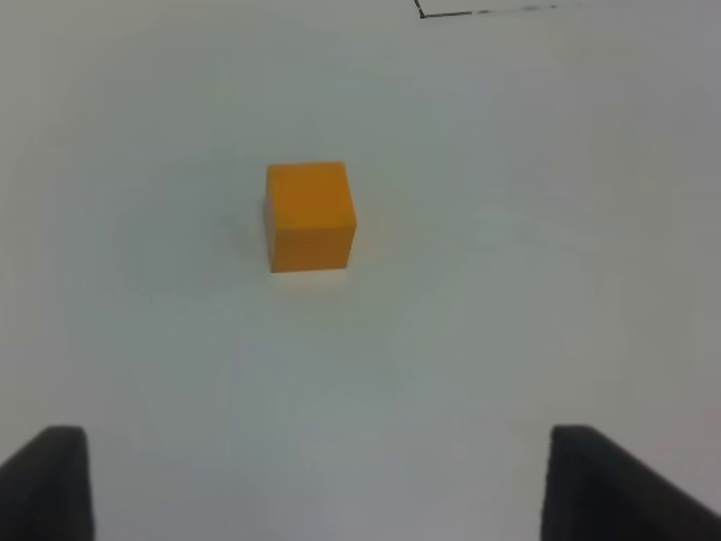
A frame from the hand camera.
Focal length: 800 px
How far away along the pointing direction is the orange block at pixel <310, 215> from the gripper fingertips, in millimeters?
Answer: 260 mm
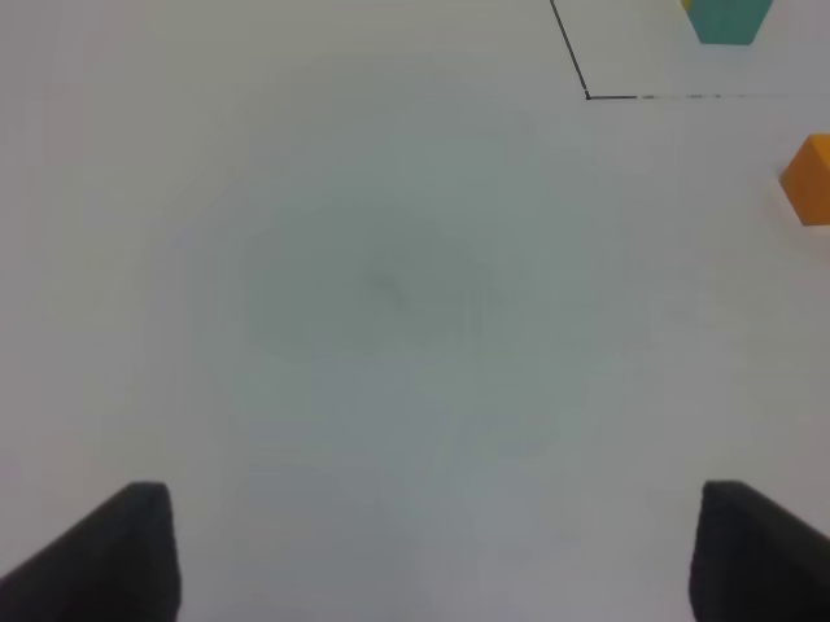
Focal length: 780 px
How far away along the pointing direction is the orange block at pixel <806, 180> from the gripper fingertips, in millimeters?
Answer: 373 mm
